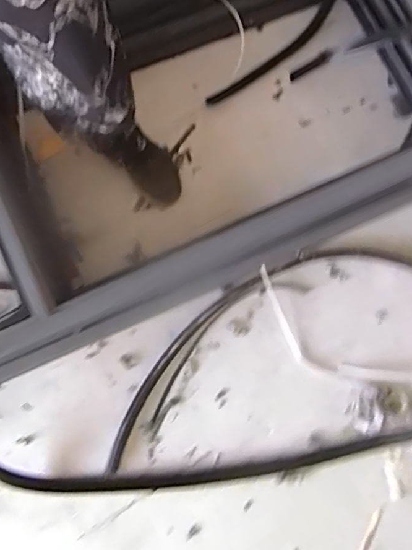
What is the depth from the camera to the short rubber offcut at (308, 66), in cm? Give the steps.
Opposite edges: (289, 77), (333, 52)
True size across the line of sight ≈ 12.4 cm
Size in the image = sqrt((333 - 289)^2 + (77 - 52)^2) = 51 px
Focal length ≈ 480 px
Distance = focal length * true size / size in the image = 480 * 12.4 / 51 = 116.7 cm
